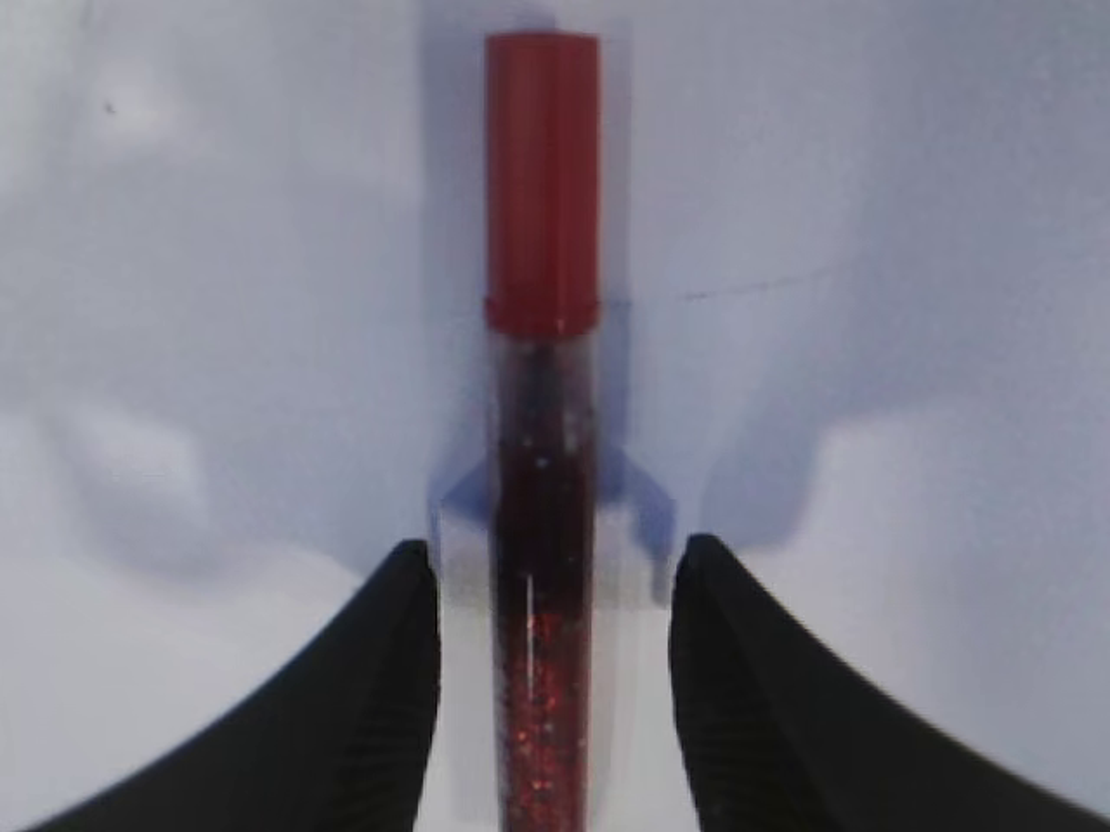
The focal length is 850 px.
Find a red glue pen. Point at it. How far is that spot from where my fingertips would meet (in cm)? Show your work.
Where the fingertips would meet: pixel (550, 562), depth ≈ 12.1 cm
Red glue pen: pixel (541, 73), depth ≈ 8.9 cm
Forward = object depth - fingertip depth = 8.9 - 12.1 = -3.2 cm
Right of the fingertips ≈ -0.1 cm
Down from the fingertips ≈ -5.8 cm
Distance = sqrt(forward^2 + right^2 + down^2) = sqrt((-3.2)^2 + (-0.1)^2 + (-5.8)^2) = 6.6 cm
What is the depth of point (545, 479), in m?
0.106
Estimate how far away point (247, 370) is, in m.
0.114
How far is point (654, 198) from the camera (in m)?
0.103
